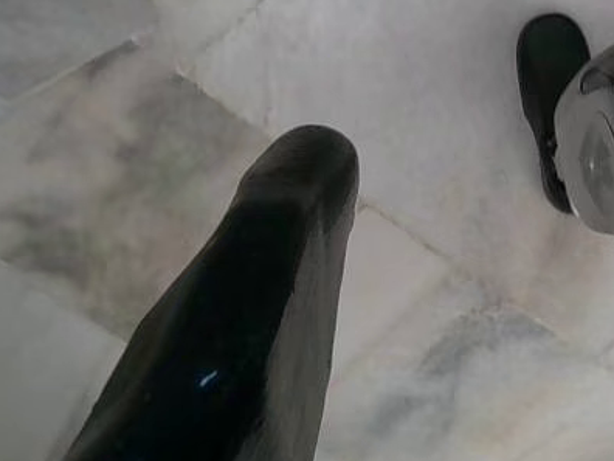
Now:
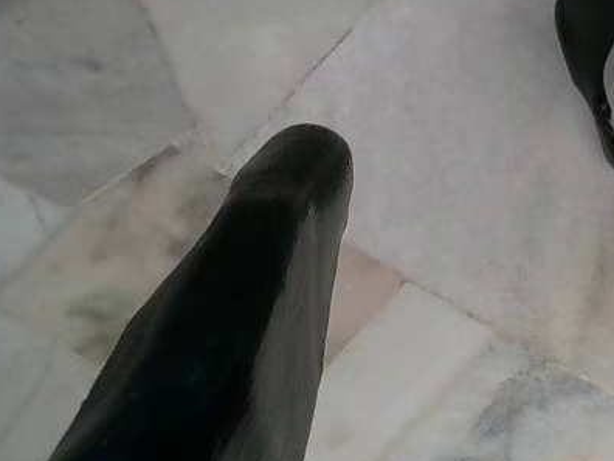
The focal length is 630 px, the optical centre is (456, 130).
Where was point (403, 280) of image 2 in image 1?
[363, 204]
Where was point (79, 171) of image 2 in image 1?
[25, 60]
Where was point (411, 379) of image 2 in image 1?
[361, 310]
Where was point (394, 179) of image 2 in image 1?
[363, 96]
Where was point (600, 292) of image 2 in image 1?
[563, 232]
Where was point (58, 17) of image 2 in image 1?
out of view
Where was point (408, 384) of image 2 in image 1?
[358, 315]
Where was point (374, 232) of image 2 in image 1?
hidden
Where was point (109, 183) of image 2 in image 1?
[57, 76]
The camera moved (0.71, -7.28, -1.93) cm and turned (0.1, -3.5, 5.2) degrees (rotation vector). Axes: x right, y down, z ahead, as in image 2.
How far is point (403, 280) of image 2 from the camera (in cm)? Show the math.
Match in image 1: (363, 204)
Lens distortion: small
Without the rotation = (363, 204) rotated by (-0.1, 3.5, -5.2) degrees = (409, 211)
Parallax in y = 211 − 280 = -69 px
Pixels from centre = 211 − 130 = 81 px
Depth = (focal length × move down − pixels from centre × move ahead) / parallax = (630 × (-7.28) − 81 × (-1.93)) / (-69) = (-4586.4 − (-156.33)) / (-69) = -4430.07 / (-69) = 64.2 cm
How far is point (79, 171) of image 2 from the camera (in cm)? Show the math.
Match in image 1: (25, 60)
Lens distortion: small
Without the rotation = (25, 60) rotated by (-0.1, 3.5, -5.2) degrees = (75, 100)
Parallax in y = 100 − 171 = -71 px
Pixels from centre = 100 − 130 = -30 px
Depth = (focal length × move down − pixels from centre × move ahead) / parallax = (630 × (-7.28) − (-30) × (-1.93)) / (-71) = (-4586.4 − 57.9) / (-71) = -4644.3 / (-71) = 65.4 cm
